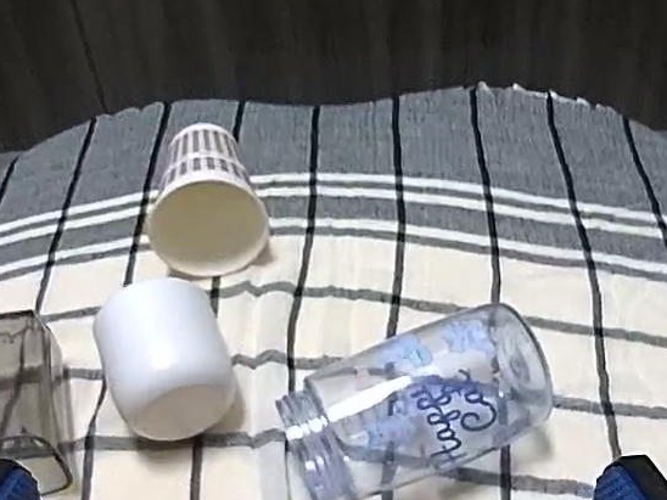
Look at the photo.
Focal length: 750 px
(1) With the gripper at the image centre, which of its sides is less likely to bump the paper cup located at (206, 223), right or left?
Solution: right
(2) From the point of view of a person staring straight into this camera, is the paper cup located at (206, 223) toward their right or left?
Solution: right
(3) If the photo were rotated 180 degrees, which side would the white cup located at (166, 360) end up on, left or right?
Solution: right
